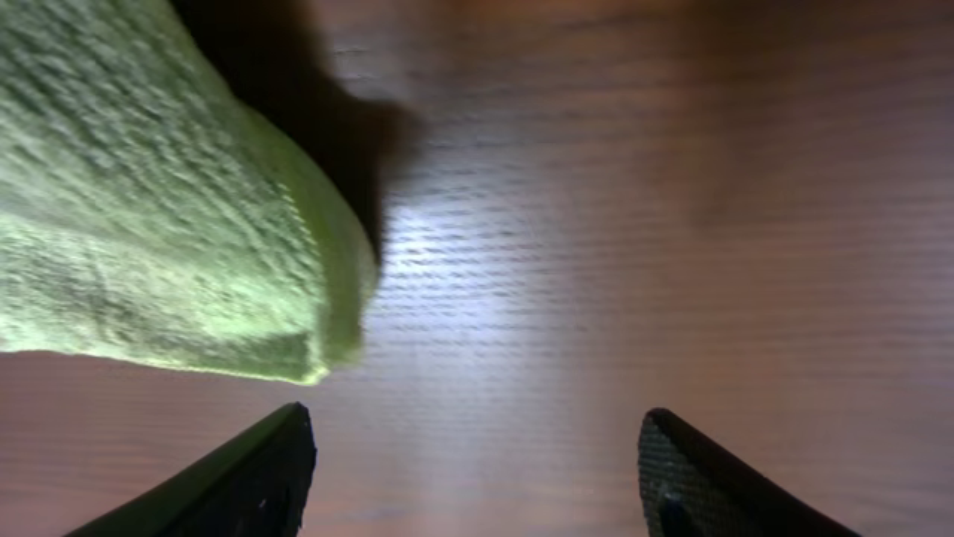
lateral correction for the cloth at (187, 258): left
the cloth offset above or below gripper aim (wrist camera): up: 3 cm
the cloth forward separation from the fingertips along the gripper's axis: 2 cm
